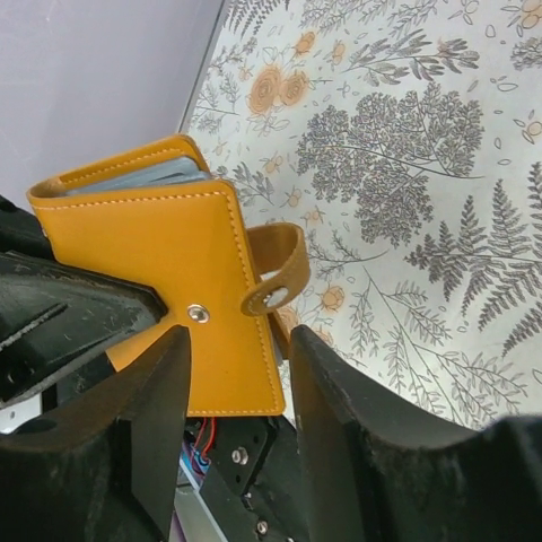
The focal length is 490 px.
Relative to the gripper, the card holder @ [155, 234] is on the left.
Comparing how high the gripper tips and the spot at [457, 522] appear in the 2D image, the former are higher.
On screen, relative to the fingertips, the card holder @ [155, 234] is higher.
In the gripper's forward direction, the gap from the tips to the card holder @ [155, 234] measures 0.03 m.
